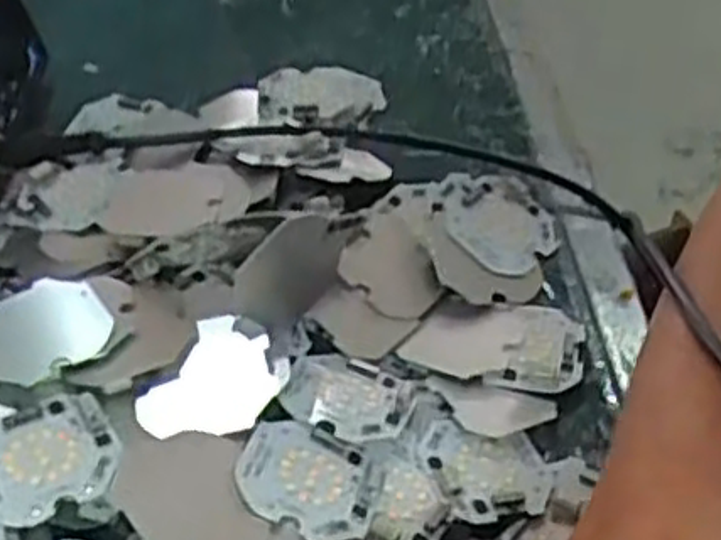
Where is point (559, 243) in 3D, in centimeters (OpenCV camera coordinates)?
(8.7, -1.1, 43.7)

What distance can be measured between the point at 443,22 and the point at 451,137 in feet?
0.305

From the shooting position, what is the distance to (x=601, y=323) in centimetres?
40.8

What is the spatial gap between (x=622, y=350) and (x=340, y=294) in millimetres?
113

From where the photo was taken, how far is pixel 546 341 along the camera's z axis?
15.67 inches

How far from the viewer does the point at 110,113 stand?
0.518 m

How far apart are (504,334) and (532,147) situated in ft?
0.374

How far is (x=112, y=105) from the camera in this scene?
520 millimetres

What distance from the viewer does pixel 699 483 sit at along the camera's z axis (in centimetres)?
28.7

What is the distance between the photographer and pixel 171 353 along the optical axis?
35.4 centimetres

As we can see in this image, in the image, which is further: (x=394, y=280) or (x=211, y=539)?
(x=394, y=280)

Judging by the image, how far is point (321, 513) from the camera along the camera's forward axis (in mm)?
324

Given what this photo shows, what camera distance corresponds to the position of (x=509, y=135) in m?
0.481

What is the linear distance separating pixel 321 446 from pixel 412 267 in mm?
104

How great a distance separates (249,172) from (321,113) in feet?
0.223

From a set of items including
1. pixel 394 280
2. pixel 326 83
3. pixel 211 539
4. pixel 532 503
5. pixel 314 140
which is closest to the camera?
pixel 211 539

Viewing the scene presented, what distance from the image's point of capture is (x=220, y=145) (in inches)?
17.97

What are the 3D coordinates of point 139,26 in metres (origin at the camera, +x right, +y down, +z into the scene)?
(-0.124, -0.137, 0.574)

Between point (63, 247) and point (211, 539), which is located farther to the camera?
point (63, 247)

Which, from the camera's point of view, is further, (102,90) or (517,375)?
(102,90)

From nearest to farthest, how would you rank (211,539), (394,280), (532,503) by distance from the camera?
(211,539), (532,503), (394,280)

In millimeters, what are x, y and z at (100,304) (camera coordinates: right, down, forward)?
(-94, 13, 369)

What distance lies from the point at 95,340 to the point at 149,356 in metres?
0.028
